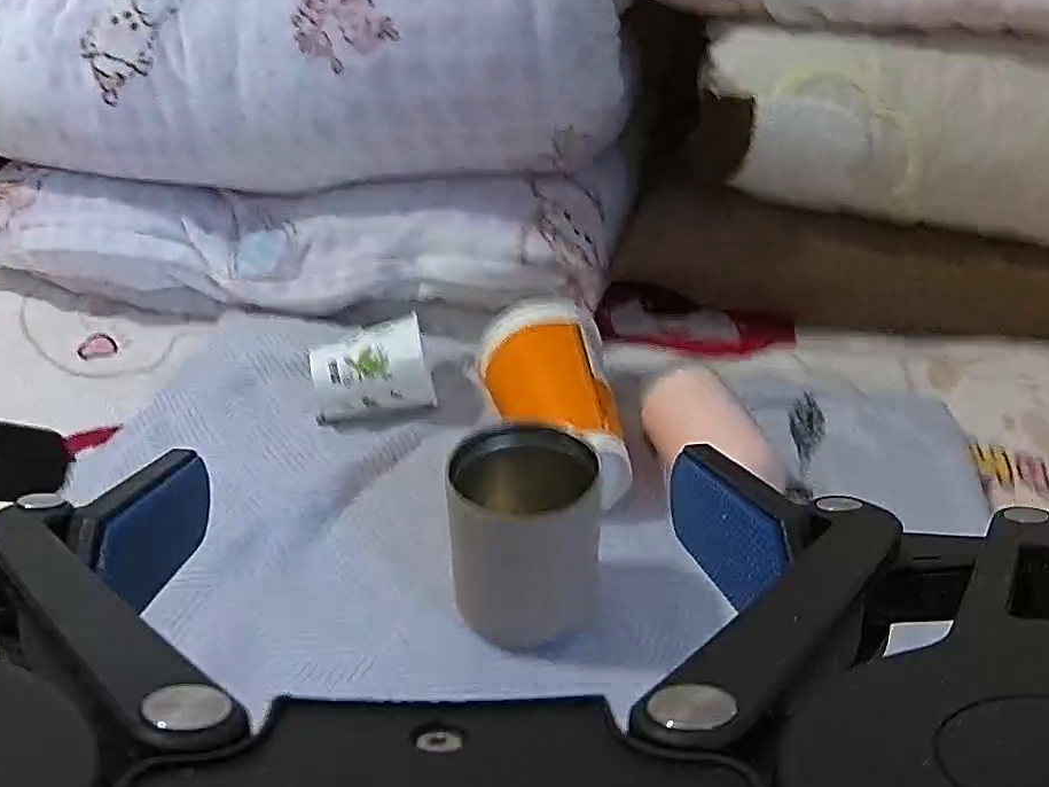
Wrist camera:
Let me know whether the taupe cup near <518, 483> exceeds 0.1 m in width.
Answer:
no
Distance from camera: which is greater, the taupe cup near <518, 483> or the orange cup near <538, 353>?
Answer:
the orange cup
